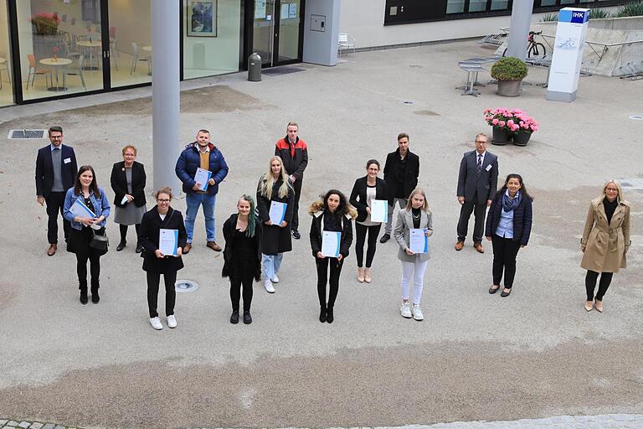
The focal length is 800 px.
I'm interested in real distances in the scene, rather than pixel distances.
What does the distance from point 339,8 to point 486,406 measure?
19878mm

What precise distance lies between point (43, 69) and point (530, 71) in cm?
1597

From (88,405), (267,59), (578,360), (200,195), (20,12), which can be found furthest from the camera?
(267,59)

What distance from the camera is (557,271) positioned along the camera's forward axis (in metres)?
11.4

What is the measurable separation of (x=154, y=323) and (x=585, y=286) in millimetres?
5608

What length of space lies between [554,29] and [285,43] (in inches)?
413

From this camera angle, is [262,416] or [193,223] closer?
[262,416]

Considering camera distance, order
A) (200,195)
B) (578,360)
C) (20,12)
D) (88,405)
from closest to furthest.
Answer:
(88,405) < (578,360) < (200,195) < (20,12)

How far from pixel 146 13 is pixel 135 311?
13646 millimetres

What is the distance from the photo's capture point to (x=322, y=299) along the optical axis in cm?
946

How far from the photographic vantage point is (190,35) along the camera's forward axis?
23.1 metres

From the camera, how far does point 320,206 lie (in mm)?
9242

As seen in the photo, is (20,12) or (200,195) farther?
(20,12)

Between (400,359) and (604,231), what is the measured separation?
316cm

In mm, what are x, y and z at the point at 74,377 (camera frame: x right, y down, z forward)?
(-2498, 1644, 8109)

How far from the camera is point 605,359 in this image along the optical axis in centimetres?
910

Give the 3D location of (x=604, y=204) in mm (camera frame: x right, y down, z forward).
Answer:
(3493, -119, 9898)

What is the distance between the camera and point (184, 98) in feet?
67.4

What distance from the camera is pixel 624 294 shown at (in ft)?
35.3

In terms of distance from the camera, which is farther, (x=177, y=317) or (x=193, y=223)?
(x=193, y=223)

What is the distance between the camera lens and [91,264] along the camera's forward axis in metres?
9.62

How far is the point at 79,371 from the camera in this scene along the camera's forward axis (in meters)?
8.22

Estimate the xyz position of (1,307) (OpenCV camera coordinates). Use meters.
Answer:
(-3.78, 1.10, 9.47)
